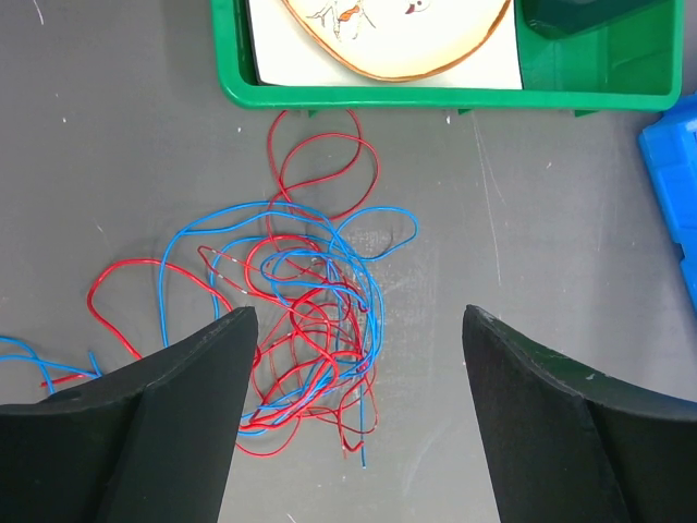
<question>What's the forward offset of the green plastic tray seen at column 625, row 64 from the fingertips along the tool axis in centimeters? Round it.</question>
<answer>30</answer>
<question>How far do the fingertips need to slide left or right to match up with the green plastic tray in centimeters? Round it.</question>
<answer>24 right</answer>
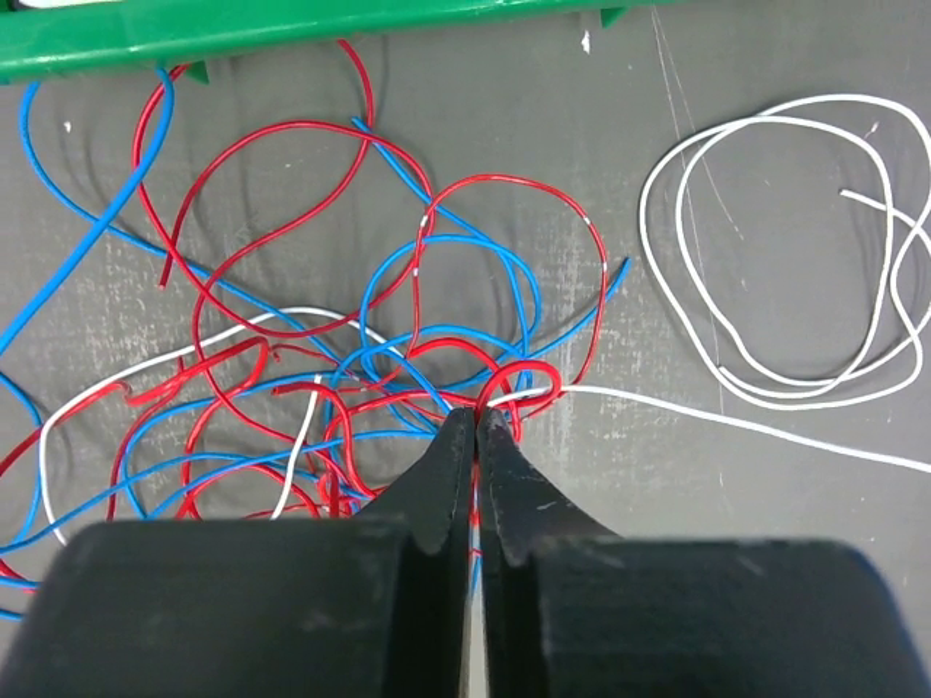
<question>What's the forward offset of the green tray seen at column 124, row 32 from the fingertips along the tool axis in centimeters? Round it.</question>
<answer>5</answer>
<question>How far do the fingertips need to slide left or right to match up with the green tray in centimeters? Round it.</question>
<answer>8 left</answer>
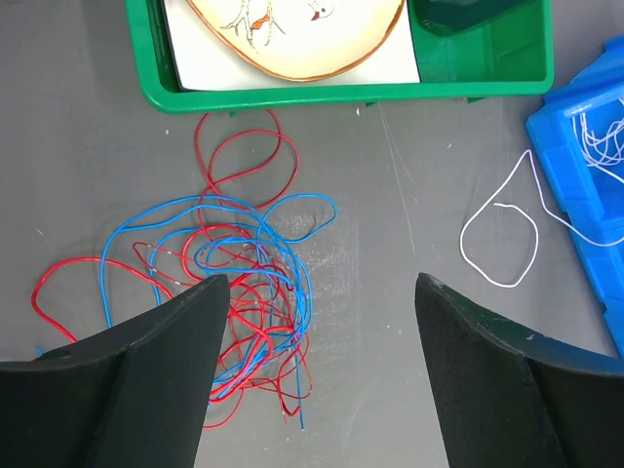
<question>What's the forward offset of the green tray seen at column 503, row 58 from the fingertips along the tool axis in centimeters? Round it.</question>
<answer>32</answer>
<question>How far do the fingertips need to slide left or right to match up with the blue bin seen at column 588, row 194 in centimeters? Round it.</question>
<answer>29 right</answer>
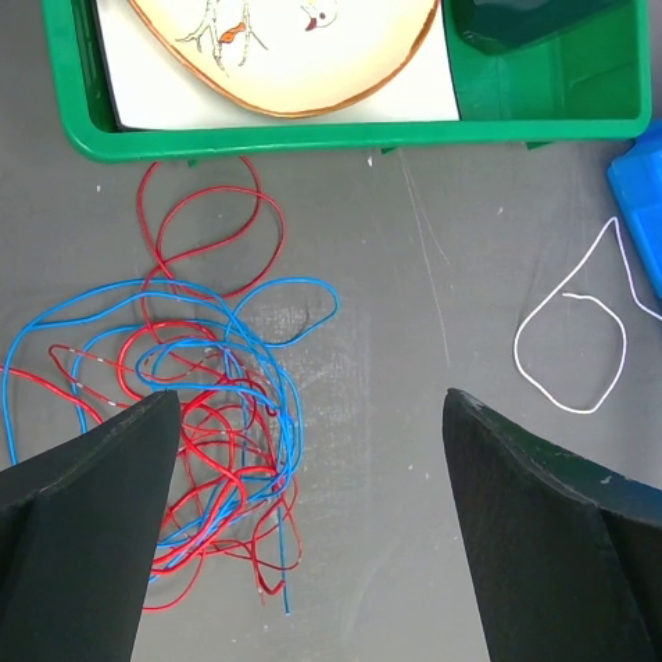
<question>What's the forward offset of the green plastic tray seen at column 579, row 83 from the fingertips along the tool axis in centimeters? Round it.</question>
<answer>32</answer>
<question>How far do the fingertips need to slide left or right to match up with the green plastic tray in centimeters? Round it.</question>
<answer>20 right</answer>
